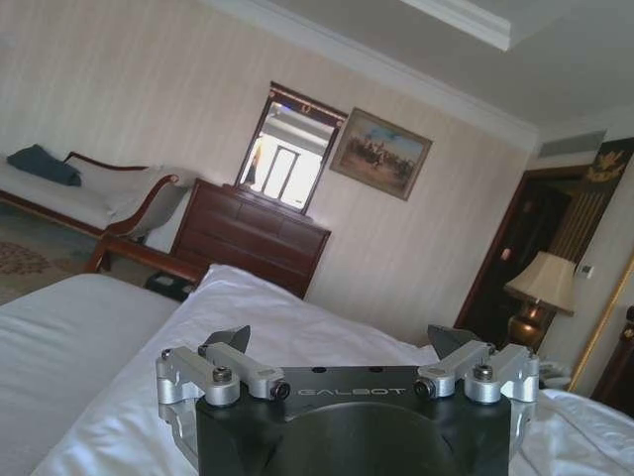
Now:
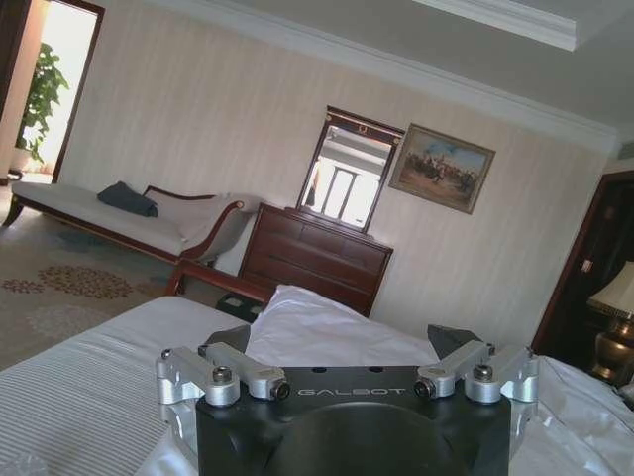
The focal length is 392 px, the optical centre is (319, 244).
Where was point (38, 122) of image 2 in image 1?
out of view
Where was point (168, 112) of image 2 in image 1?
[95, 72]
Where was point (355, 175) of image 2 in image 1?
[296, 154]
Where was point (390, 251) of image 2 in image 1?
[328, 233]
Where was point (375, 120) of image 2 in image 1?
[319, 101]
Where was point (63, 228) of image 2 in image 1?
out of view
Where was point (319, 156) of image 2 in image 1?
[260, 133]
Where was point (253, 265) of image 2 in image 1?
[186, 242]
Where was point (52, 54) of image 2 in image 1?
out of view
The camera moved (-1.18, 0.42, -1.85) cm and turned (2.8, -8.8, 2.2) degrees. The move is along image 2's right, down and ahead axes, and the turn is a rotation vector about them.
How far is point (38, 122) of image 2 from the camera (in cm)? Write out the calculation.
Match in image 1: out of view, so can't triangulate
Depth ~ 455.0 cm
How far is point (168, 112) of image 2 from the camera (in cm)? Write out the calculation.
Match in image 1: (95, 72)
Lens distortion: small
With the camera's turn undone = (95, 72) rotated by (-2.8, 8.8, -2.2) degrees = (167, 112)
Disparity in x = 167 - 168 = -1 px, too small to triangulate
Depth ~ 367.5 cm
